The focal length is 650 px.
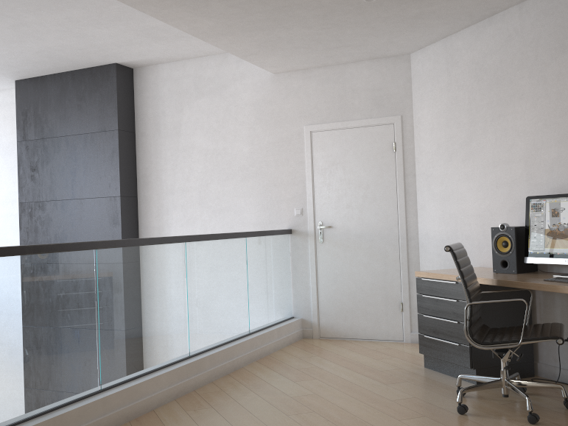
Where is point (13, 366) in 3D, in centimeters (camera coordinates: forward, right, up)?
(324, -136, -77)

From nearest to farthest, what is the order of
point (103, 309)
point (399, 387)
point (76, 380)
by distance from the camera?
point (76, 380)
point (103, 309)
point (399, 387)

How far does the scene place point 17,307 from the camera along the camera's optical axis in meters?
3.27

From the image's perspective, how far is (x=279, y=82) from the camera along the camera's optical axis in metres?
6.68

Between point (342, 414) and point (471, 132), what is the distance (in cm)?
263

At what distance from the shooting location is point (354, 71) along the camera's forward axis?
20.9 ft

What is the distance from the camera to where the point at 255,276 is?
19.2ft

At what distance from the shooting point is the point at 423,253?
239 inches

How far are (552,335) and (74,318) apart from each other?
2696 millimetres

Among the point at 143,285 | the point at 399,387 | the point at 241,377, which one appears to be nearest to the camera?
the point at 143,285

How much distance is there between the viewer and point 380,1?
464 centimetres

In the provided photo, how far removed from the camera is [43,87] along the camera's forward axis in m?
7.51

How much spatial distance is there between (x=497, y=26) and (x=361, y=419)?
3.13 m

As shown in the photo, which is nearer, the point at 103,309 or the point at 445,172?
the point at 103,309

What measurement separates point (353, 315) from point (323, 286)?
15.9 inches

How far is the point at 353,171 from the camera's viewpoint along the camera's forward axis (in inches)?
251

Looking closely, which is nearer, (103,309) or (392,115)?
(103,309)

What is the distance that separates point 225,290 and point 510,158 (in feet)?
8.00

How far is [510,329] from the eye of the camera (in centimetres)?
414

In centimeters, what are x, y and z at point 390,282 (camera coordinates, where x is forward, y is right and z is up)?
(624, 100, -66)

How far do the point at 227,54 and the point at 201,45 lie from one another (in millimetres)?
414

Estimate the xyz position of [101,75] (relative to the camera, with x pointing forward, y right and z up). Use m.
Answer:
(7.18, -2.04, 1.54)

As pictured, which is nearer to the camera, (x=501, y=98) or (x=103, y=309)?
(x=103, y=309)
